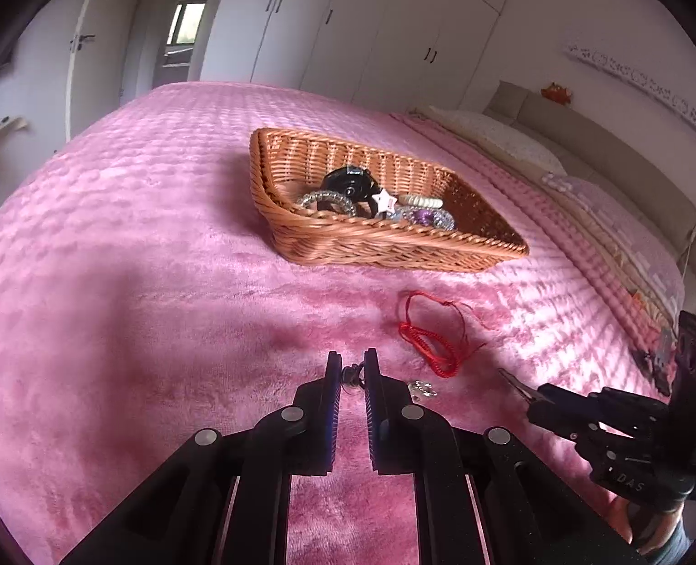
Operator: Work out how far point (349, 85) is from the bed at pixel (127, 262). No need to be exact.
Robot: ~2104 millimetres
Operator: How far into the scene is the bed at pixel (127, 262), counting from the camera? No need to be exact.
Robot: ~154 millimetres
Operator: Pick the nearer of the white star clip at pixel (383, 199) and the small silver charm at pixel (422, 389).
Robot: The small silver charm
